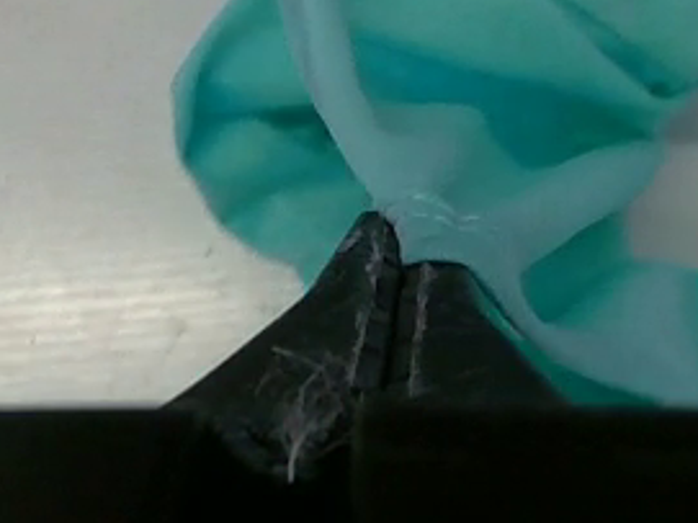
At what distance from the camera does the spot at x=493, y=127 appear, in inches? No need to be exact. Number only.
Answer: 10
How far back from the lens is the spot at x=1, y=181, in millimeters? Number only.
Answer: 391
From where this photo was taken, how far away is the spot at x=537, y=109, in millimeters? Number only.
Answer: 256
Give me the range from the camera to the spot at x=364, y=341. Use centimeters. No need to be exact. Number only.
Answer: 10
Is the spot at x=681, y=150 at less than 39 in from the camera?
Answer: yes
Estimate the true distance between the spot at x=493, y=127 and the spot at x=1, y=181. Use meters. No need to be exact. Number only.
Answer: 0.22
